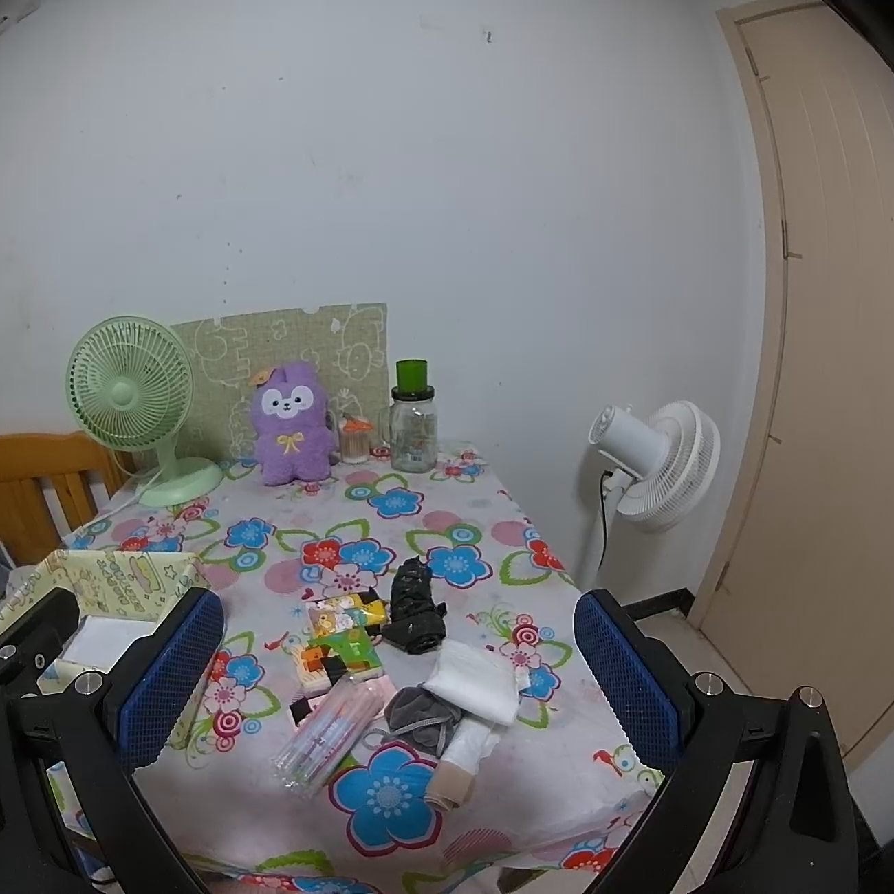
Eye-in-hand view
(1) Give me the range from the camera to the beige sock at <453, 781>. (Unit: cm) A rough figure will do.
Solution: 23 centimeters
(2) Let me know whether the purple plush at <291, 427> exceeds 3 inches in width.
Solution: yep
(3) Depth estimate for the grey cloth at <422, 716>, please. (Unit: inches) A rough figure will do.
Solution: 11 inches
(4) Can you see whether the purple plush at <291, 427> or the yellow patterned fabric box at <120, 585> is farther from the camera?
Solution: the purple plush
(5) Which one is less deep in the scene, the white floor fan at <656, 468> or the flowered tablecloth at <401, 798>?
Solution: the flowered tablecloth
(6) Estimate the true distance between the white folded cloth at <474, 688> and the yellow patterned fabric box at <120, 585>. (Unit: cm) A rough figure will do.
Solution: 35 centimeters
